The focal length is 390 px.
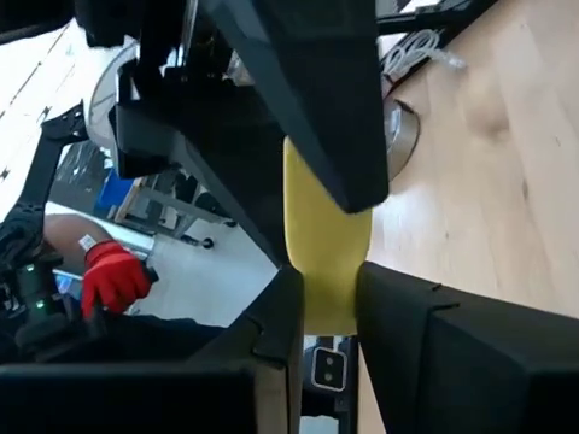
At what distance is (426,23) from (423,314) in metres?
0.560

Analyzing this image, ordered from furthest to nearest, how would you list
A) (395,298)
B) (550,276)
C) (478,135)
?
(478,135), (550,276), (395,298)

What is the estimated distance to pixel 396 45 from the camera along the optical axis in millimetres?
563

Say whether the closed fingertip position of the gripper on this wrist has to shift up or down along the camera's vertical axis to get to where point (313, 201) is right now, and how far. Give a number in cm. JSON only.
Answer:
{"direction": "up", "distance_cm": 2.1}

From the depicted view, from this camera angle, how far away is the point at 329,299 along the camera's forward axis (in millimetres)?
97

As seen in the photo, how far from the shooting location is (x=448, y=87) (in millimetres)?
503

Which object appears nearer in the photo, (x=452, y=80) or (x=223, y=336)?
(x=223, y=336)

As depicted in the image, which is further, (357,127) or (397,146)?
(397,146)

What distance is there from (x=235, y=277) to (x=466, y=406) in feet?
10.783

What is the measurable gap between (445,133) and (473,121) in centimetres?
3.8

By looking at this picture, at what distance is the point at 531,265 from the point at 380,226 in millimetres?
214

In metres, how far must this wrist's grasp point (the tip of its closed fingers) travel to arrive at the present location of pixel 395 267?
0.377

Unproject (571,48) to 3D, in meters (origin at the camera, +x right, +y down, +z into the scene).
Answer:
(0.269, -0.161, 0.366)

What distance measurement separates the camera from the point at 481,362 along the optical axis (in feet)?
0.139

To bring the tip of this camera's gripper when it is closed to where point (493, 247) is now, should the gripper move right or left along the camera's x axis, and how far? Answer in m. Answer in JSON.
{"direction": "right", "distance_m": 0.178}

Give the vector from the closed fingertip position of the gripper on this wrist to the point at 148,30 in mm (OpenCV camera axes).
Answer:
(-58, -79, 19)

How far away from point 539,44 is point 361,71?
448mm

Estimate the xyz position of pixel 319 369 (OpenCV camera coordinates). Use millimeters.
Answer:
(33, 172, 443)

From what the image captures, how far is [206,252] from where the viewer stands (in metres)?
3.985

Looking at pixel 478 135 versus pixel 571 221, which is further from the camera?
pixel 478 135

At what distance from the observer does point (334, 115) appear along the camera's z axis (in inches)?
2.68

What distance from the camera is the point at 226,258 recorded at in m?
3.573

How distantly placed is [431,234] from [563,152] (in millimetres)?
149

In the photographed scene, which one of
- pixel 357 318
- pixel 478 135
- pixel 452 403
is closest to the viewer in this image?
pixel 452 403

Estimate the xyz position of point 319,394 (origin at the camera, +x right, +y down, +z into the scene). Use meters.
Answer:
(0.033, 0.197, 0.435)

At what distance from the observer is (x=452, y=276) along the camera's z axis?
38.6 centimetres

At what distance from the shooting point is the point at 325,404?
43.8 cm
